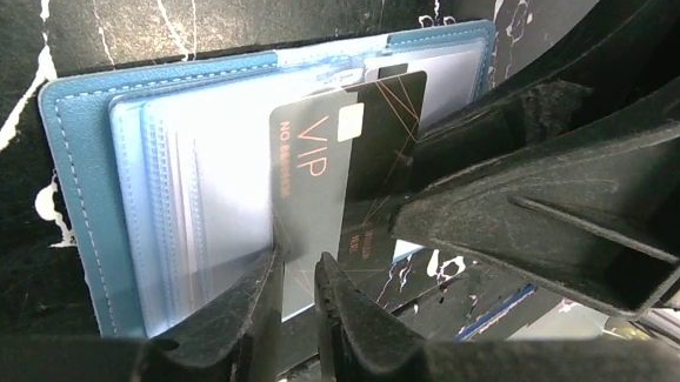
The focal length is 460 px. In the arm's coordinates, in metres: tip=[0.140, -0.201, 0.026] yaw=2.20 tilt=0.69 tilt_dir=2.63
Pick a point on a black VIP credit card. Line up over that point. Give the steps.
Black VIP credit card: at (342, 142)
Where the gripper would land: (288, 249)
Gap right in the image ≈ 0.021 m
Gap up in the image ≈ 0.033 m
Image right, in the arm's axes = (cos(yaw), sin(yaw)) = (cos(2.20), sin(2.20)) = (-0.589, 0.808)
Image up, in the arm's axes = (-sin(yaw), cos(yaw)) = (-0.808, -0.589)
Move = gap right × image right + gap up × image up = 0.021 × (-0.589, 0.808) + 0.033 × (-0.808, -0.589) = (-0.039, -0.002) m
Goal = tip + move = (0.140, -0.201) + (-0.039, -0.002) = (0.101, -0.203) m
Length of the move = √((-0.039)² + (-0.002)²) = 0.039 m
Lined up before moving (within 0.02 m)? 0.039 ≥ 0.02, so no
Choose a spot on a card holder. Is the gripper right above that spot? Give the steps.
Card holder: at (115, 147)
Where the gripper would land: (288, 249)
Gap right in the image ≈ -0.044 m
Gap up in the image ≈ 0.050 m
Image right, in the arm's axes = (cos(yaw), sin(yaw)) = (cos(2.20), sin(2.20)) = (-0.589, 0.808)
Image up, in the arm's axes = (-sin(yaw), cos(yaw)) = (-0.808, -0.589)
Move = gap right × image right + gap up × image up = -0.044 × (-0.589, 0.808) + 0.050 × (-0.808, -0.589) = (-0.014, -0.065) m
Goal = tip + move = (0.140, -0.201) + (-0.014, -0.065) = (0.126, -0.266) m
Length of the move = √((-0.014)² + (-0.065)²) = 0.066 m
Lined up (within 0.02 m)? 0.066 ≥ 0.02, so no
